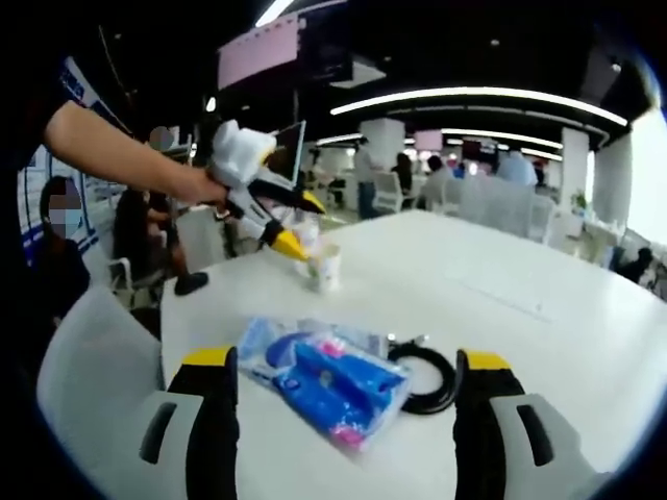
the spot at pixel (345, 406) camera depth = 18.6 centimetres
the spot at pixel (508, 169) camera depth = 182.2 centimetres
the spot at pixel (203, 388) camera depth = 6.3 centimetres
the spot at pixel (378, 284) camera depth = 46.3 centimetres
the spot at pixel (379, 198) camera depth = 323.8 centimetres
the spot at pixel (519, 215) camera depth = 89.9 centimetres
